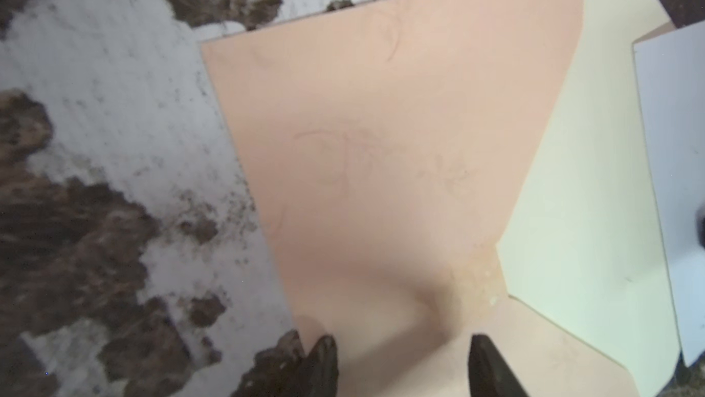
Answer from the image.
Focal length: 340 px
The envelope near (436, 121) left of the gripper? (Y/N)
N
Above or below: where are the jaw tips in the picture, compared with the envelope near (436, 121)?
below
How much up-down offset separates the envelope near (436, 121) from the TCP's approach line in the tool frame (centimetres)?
up 5.2 cm
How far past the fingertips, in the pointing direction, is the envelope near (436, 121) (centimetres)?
~3.0 cm
